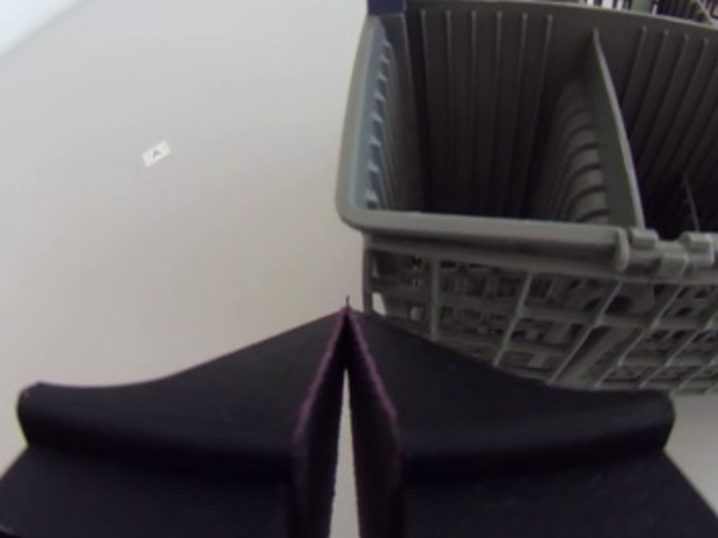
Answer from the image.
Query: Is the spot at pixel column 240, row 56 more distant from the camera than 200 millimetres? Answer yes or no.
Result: Yes.
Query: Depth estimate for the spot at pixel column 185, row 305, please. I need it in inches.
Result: ~8.4 inches.
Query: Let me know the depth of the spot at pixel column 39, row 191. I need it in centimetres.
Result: ~27.2 centimetres.
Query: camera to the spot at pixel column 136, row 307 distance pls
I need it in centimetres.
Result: ~21.7 centimetres.
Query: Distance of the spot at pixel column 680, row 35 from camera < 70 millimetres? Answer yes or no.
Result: No.
